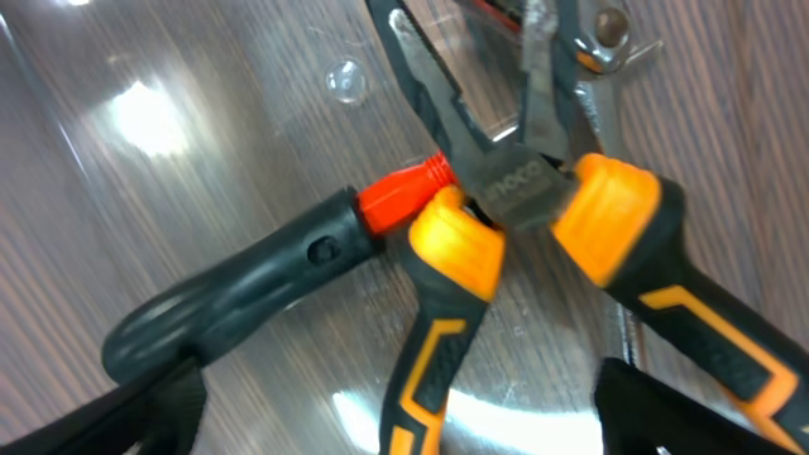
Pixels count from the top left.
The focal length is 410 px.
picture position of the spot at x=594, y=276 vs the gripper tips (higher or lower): higher
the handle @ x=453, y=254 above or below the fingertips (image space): above
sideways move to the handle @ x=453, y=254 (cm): 1.1 right
